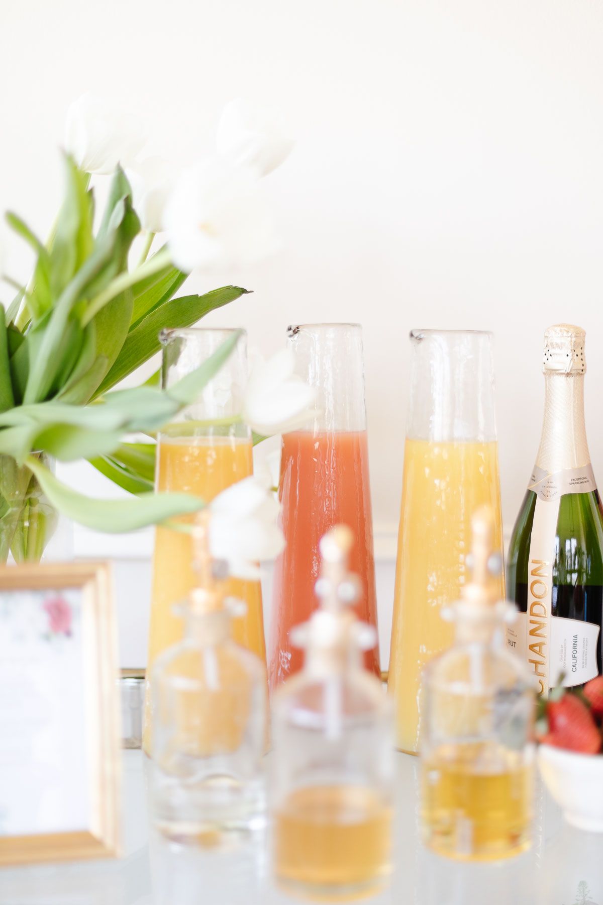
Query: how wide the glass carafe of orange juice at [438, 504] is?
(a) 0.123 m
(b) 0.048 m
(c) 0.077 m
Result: c
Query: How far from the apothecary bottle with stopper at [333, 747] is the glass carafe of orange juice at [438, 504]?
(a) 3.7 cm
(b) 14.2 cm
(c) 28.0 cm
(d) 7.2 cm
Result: c
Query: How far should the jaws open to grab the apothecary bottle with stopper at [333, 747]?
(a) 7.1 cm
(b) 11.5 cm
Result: a
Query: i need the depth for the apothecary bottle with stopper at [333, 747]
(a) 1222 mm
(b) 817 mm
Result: b
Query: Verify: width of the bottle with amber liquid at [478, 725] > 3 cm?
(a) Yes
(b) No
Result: a
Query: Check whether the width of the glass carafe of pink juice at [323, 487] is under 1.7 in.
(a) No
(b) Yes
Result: a
